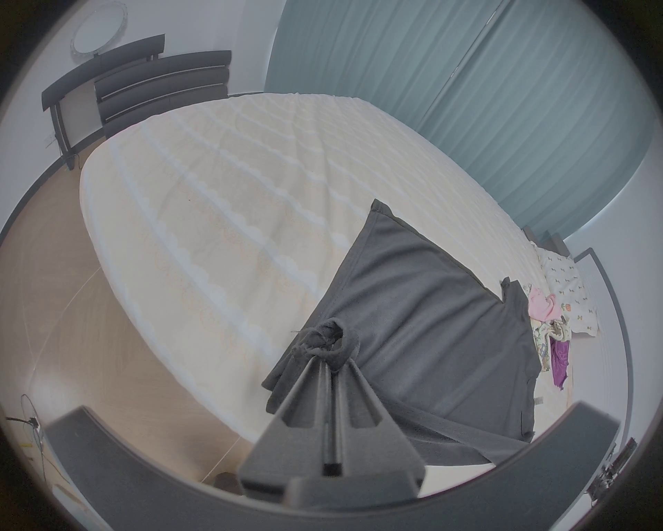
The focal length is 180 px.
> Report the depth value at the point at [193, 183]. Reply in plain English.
The z-distance from the camera to the point at [193, 183] is 19.9 cm.
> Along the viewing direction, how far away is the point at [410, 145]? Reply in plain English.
The image puts the point at [410, 145] at a depth of 63.4 cm.
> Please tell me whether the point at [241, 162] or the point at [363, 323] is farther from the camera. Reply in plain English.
Ranking the point at [241, 162] and the point at [363, 323] by depth, the farther comes out as the point at [241, 162].
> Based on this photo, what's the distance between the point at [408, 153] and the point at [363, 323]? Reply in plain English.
A string stretched from the point at [408, 153] to the point at [363, 323] would measure 63.7 cm.
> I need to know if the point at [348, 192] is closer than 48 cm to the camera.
yes
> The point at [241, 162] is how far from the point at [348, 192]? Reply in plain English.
The Euclidean distance from the point at [348, 192] to the point at [241, 162] measures 18.4 cm.
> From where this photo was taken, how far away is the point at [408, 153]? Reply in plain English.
The camera is separated from the point at [408, 153] by 54.8 cm.
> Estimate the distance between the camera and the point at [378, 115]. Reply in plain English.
The estimated depth of the point at [378, 115] from the camera is 77.3 cm.
